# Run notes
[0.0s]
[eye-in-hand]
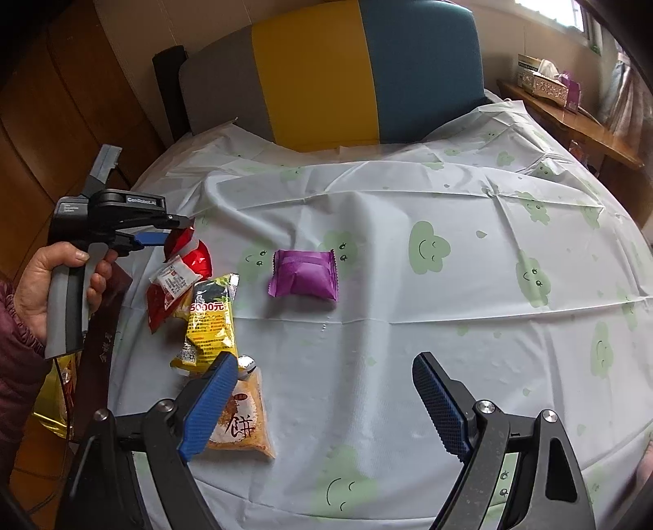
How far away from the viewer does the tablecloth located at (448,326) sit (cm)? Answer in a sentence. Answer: Along the camera's viewing axis, the tablecloth located at (448,326) is 19.4 centimeters out.
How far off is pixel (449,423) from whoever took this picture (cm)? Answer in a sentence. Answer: Measured from the camera, pixel (449,423) is 6.8 centimeters away.
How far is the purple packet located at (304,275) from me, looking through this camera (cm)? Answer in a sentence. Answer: The camera sees the purple packet located at (304,275) at a depth of 22.1 centimeters.
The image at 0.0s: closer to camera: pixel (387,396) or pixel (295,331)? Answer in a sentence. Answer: In the depth comparison of pixel (387,396) and pixel (295,331), the closer one is pixel (387,396).
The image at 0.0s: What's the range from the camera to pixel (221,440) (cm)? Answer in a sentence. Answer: Pixel (221,440) lies at roughly 15.4 centimeters from the camera.
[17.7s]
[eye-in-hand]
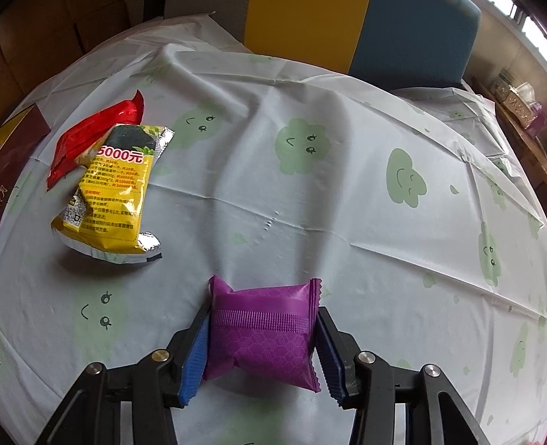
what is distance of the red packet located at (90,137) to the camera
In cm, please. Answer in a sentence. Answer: Relative to the camera, the red packet located at (90,137) sits at a depth of 15.1 centimeters.
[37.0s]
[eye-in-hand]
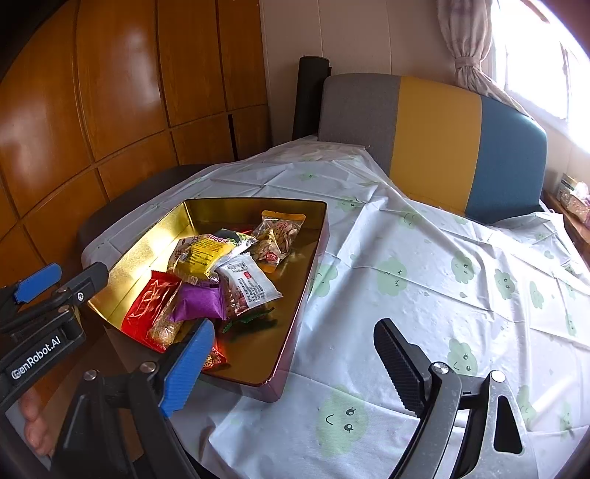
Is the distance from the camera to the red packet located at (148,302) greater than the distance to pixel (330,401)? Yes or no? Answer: Yes.
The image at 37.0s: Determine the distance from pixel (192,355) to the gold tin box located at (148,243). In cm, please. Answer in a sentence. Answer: The segment joining pixel (192,355) and the gold tin box located at (148,243) has a length of 31.9 centimeters.
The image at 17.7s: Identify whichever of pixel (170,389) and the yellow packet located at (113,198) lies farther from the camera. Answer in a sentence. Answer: Between pixel (170,389) and the yellow packet located at (113,198), the greater distance from the camera belongs to the yellow packet located at (113,198).
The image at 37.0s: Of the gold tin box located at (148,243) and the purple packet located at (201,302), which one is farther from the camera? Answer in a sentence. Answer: Looking at the purple packet located at (201,302) and the gold tin box located at (148,243), the one further back is the gold tin box.
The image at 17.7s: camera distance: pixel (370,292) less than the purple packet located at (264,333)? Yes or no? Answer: No.
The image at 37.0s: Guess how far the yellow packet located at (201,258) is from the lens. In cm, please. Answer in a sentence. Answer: The photo places the yellow packet located at (201,258) at a depth of 23.3 centimeters.
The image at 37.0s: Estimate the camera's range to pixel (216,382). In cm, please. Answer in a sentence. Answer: The camera sees pixel (216,382) at a depth of 16.8 centimeters.
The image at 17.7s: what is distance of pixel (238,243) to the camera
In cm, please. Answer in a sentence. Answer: The distance between the lens and pixel (238,243) is 13.7 centimeters.
